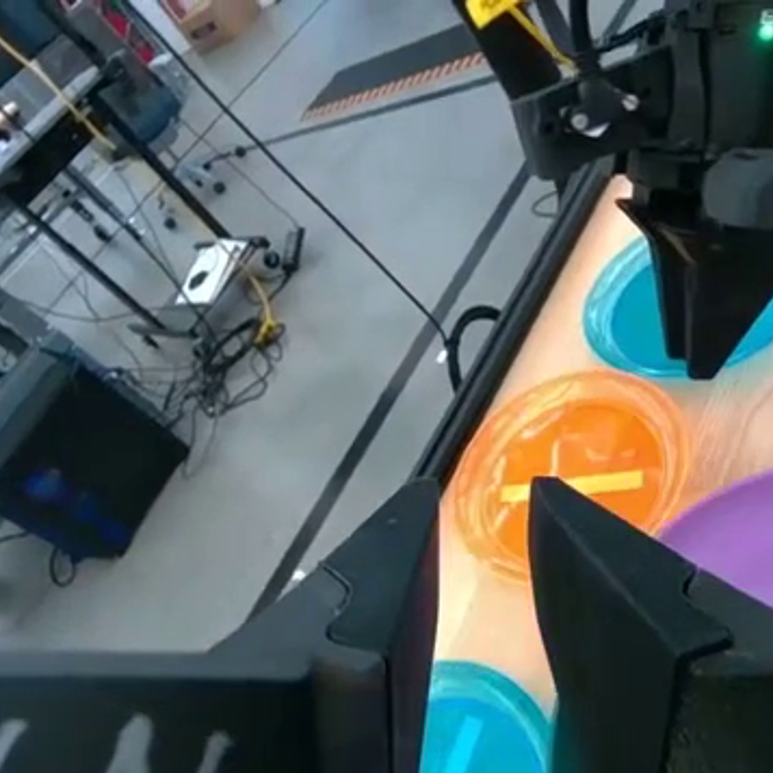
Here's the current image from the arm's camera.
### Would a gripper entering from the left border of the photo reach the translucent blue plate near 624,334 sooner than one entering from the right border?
no

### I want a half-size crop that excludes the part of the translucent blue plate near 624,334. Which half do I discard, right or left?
right

